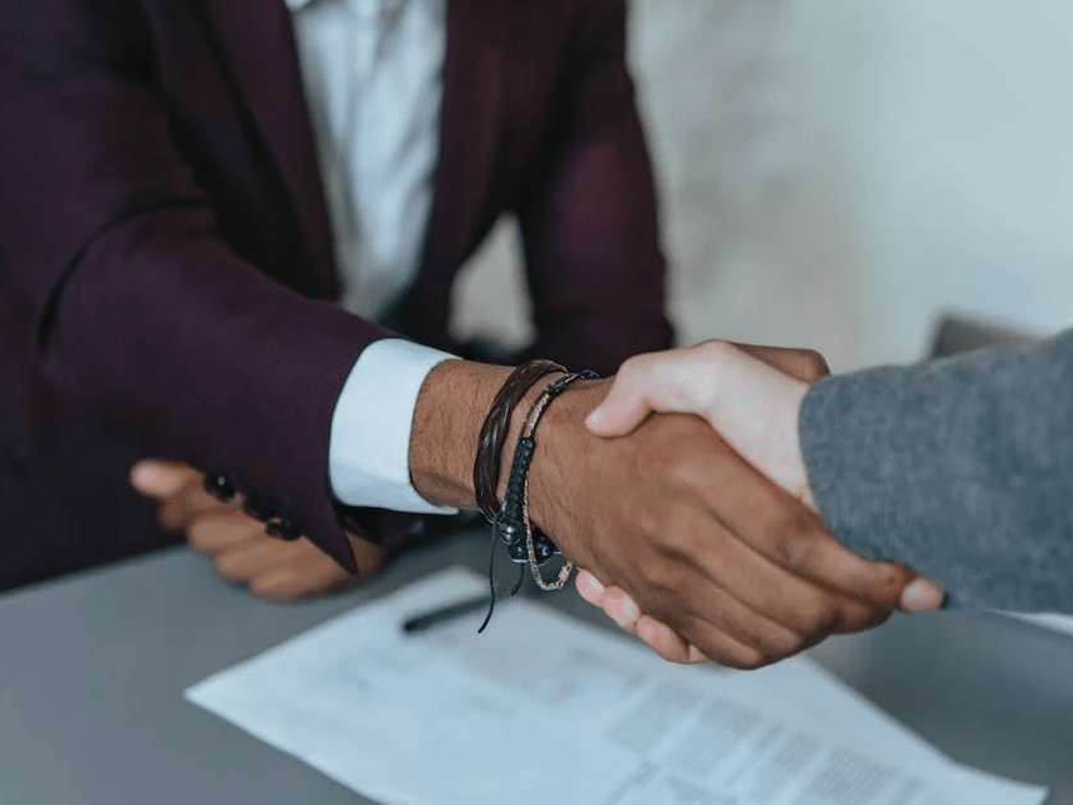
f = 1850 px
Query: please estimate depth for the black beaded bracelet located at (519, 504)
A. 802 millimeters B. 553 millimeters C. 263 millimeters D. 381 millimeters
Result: A.
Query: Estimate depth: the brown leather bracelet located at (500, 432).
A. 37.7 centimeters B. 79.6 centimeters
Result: B.
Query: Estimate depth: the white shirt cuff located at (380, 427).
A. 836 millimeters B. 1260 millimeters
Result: A.
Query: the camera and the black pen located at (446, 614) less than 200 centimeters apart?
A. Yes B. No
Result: A.
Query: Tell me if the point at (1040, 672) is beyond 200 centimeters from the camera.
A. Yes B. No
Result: B.
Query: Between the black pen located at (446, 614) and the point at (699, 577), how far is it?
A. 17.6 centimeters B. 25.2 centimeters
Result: A.
